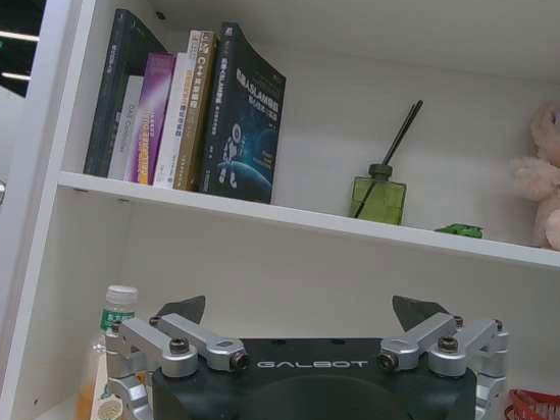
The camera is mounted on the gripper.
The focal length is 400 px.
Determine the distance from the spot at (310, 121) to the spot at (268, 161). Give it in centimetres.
Roughly 11.3 centimetres.
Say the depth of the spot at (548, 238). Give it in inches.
Roughly 22.0 inches.
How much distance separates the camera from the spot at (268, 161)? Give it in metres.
Roughly 0.688 metres.
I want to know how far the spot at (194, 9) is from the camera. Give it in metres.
Roughly 0.668 metres.
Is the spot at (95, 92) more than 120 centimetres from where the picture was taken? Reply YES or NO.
NO.
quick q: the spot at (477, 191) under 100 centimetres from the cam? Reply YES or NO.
YES.
